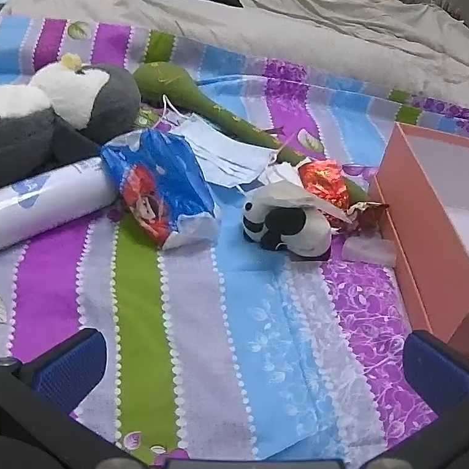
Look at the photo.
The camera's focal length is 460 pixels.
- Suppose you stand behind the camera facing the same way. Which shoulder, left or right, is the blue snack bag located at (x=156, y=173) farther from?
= right
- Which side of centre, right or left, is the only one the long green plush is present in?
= left
